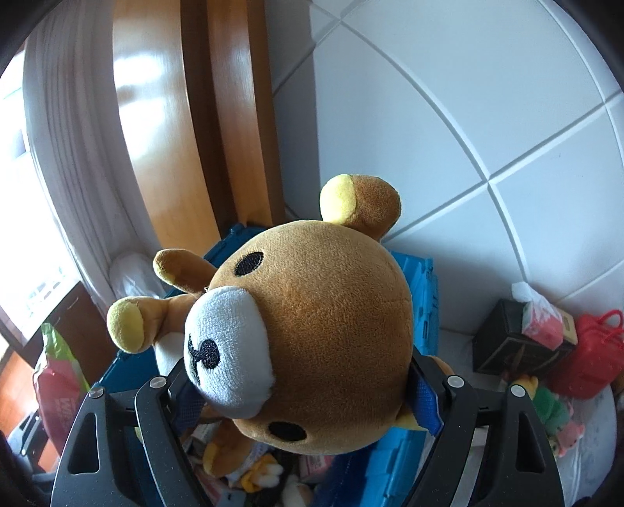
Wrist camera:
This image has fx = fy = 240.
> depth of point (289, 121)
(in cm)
44.3
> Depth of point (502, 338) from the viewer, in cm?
39.2
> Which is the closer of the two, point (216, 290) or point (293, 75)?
point (216, 290)
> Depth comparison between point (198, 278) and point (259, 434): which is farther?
point (198, 278)
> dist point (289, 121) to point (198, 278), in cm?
44.5
